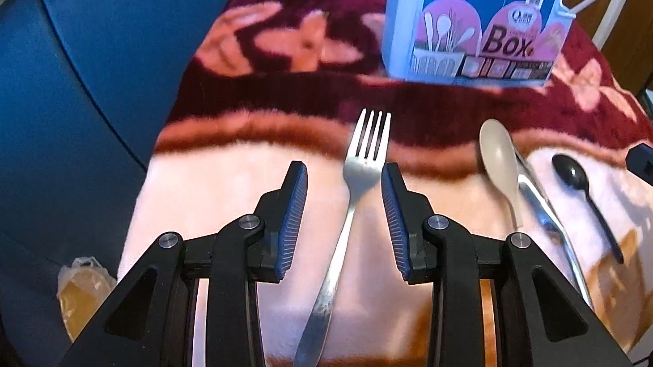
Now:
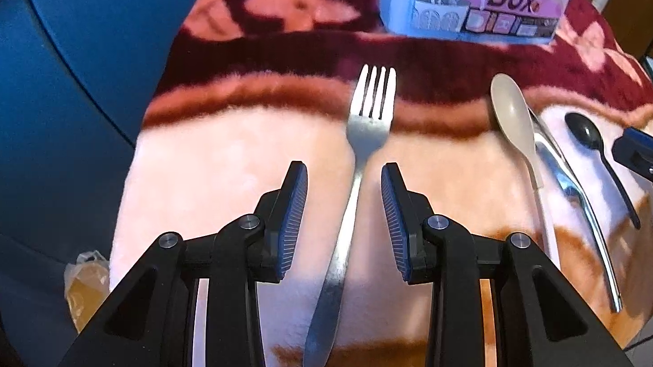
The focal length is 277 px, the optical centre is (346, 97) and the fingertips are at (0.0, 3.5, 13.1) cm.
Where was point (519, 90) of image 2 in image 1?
[508, 135]
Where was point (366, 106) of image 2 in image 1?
[362, 148]
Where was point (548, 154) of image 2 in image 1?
[531, 195]
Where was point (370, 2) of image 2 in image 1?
[372, 44]
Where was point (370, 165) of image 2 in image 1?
[362, 202]
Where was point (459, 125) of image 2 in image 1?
[447, 167]
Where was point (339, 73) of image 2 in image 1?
[340, 115]
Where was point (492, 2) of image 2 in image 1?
[487, 49]
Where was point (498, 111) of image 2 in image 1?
[485, 156]
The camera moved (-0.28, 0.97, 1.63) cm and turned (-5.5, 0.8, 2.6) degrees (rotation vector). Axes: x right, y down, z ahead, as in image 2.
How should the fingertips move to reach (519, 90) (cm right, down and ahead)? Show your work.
Match in image 1: (508, 135)
Lens distortion: too large to triangulate
Depth ≈ 15.9 cm
Right of the camera ≈ 11.6 cm
Down from the camera ≈ -0.5 cm
Offset = (right, down, depth) - fingertips = (11.6, -0.5, 15.9) - (0.0, 3.5, 13.1) = (11.6, -4.0, 2.8) cm
If I closed now, would that point be between the fingertips? no
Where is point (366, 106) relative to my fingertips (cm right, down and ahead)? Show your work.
Match in image 1: (362, 148)
Lens distortion: too large to triangulate
Depth ≈ 15.9 cm
Right of the camera = (x - centre x) · depth / focal length = (366 - 346) · 15.9 / 277 = 1.1 cm
Down from the camera = (y - centre y) · depth / focal length = (106 - 97) · 15.9 / 277 = 0.5 cm
Offset = (right, down, depth) - fingertips = (1.1, 0.5, 15.9) - (0.0, 3.5, 13.1) = (1.1, -3.0, 2.8) cm
If I closed now, would that point be between the fingertips? no
